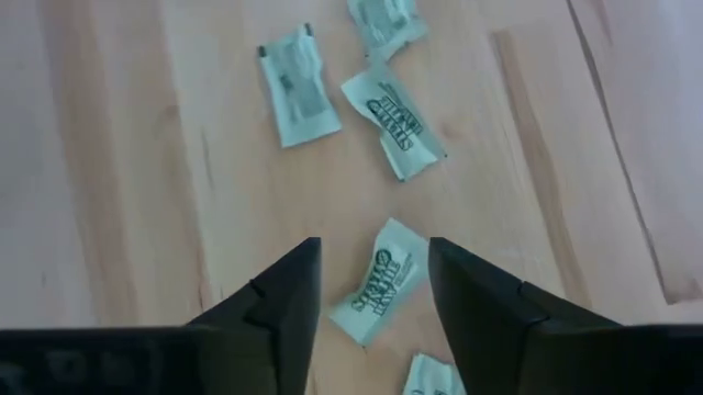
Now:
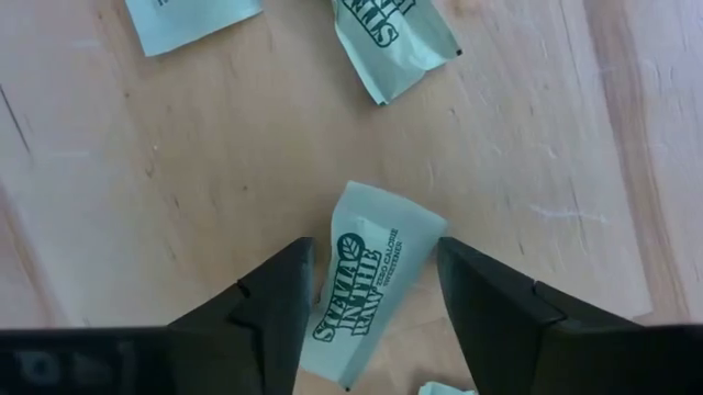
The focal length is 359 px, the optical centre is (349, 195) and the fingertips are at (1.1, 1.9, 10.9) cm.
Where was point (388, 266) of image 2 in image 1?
[403, 274]
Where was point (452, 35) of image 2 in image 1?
[442, 146]
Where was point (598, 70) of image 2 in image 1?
[529, 172]
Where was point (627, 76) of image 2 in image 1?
[547, 177]
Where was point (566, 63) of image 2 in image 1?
[509, 166]
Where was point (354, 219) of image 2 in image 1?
[388, 242]
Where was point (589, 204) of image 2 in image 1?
[527, 248]
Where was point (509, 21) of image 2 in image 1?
[474, 142]
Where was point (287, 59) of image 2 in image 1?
[353, 153]
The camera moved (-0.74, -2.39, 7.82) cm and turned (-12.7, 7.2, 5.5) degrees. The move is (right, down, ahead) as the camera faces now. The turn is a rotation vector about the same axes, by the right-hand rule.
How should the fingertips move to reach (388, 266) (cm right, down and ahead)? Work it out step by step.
Same point in image 1: (403, 274)
Lens distortion: small
With the camera's turn undone = (403, 274) rotated by (12.7, -7.2, -5.5) degrees = (360, 190)
Parallax in y = 190 - 266 = -76 px
Pixels from centre = 190 - 195 = -5 px
Depth = (focal length * move down - pixels from centre * move ahead) / parallax = (359 * (-2.39) - (-5) * 7.82) / (-76) = (-858.01 - (-39.1)) / (-76) = -818.91 / (-76) = 10.8 cm
Right of the camera = (x - centre x) * depth / focal length = (388 - 349) * 10.8 / 359 = 1.2 cm
Down from the camera = (y - centre y) * depth / focal length = (266 - 195) * 10.8 / 359 = 2.1 cm
From the fingertips = (right, down, depth) - fingertips = (1.2, 2.1, 10.8) - (1.1, 1.9, 10.9) = (0.1, 0.2, -0.1) cm
Is that point where the fingertips would close? yes
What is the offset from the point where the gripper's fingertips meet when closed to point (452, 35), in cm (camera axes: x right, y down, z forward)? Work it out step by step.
Same point in image 1: (442, 146)
Lens distortion: small
With the camera's turn undone = (442, 146) rotated by (12.7, -7.2, -5.5) degrees = (390, 56)
Parallax in x = 390 - 452 = -62 px
Pixels from centre = 390 - 349 = 41 px
Depth = (focal length * move right - pixels from centre * move ahead) / parallax = (359 * (-0.74) - 41 * 7.82) / (-62) = (-265.66 - 320.62) / (-62) = -586.28 / (-62) = 9.5 cm
Right of the camera = (x - centre x) * depth / focal length = (452 - 349) * 9.5 / 359 = 2.7 cm
Down from the camera = (y - centre y) * depth / focal length = (35 - 195) * 9.5 / 359 = -4.2 cm
From the fingertips = (right, down, depth) - fingertips = (2.7, -4.2, 9.5) - (1.1, 1.9, 10.9) = (1.6, -6.1, -1.4) cm
Is that point where the fingertips would close? no
